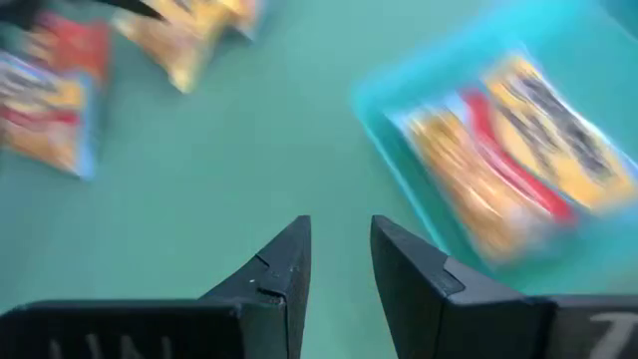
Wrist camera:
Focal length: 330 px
* **the multicoloured packet seen at (47, 99) up/down offset (gripper frame) (inches):** up: 0.4
* **the teal bin seen at (574, 33) left/right from fingers (inches):** right: 8.6
* **Wrist camera up/down from the gripper axis toward the teal bin seen at (574, 33):** up
* **the yellow packet seen at (548, 138) offset from fingertips (inches):** right: 5.9; up: 0.1; forward: 5.0
* **tool tip to the multicoloured pack seen at (528, 168) (inches):** 7.3
* **TCP lateral offset to the multicoloured packet seen at (47, 99) (inches):** left: 13.2
